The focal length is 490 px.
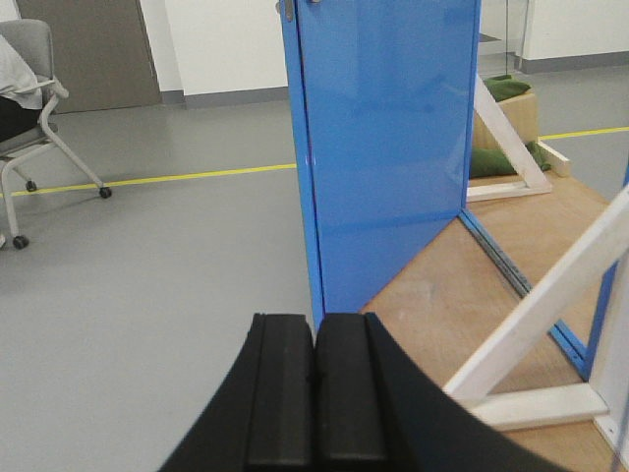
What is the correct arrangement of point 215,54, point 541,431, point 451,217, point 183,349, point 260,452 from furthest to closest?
point 215,54, point 451,217, point 183,349, point 541,431, point 260,452

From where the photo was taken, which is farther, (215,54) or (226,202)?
(215,54)

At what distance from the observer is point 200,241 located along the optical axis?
2.040 m

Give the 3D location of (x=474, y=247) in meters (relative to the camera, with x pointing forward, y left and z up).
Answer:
(1.746, -0.565, -0.100)

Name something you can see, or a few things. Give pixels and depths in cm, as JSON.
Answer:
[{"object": "glossy panel", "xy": [388, 148], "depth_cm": 138.5}, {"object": "blue strip", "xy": [522, 284], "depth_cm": 151.4}]

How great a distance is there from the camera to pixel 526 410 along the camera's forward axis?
107.9 cm

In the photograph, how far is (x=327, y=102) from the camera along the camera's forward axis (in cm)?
111.4

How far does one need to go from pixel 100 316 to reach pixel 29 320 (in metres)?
0.240

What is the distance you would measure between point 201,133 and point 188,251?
1592mm

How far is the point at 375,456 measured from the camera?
7.9cm

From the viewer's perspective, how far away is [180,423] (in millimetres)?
1209

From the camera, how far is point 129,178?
2.739 metres

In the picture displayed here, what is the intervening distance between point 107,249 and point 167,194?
0.535 metres

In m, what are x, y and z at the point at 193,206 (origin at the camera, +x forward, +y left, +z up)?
(2.348, 0.583, 0.063)

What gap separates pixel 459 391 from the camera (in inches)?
41.57

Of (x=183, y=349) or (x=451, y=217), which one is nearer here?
(x=183, y=349)

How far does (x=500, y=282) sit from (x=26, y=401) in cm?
140.9

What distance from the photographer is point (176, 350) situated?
1448 millimetres
